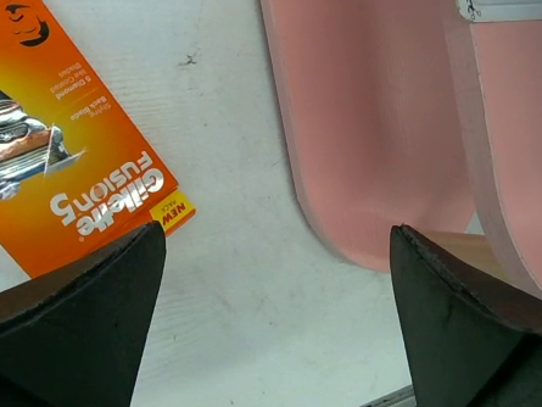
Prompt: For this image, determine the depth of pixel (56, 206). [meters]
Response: It's roughly 0.281 m from the lens.

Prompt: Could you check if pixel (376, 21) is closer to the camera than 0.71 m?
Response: yes

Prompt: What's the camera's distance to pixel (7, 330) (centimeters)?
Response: Somewhere near 7.3 cm.

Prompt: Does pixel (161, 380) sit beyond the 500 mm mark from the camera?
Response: no

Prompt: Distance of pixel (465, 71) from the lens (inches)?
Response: Pixel (465, 71) sits about 7.4 in away.

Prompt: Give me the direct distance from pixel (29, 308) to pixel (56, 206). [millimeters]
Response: Just about 214 mm.

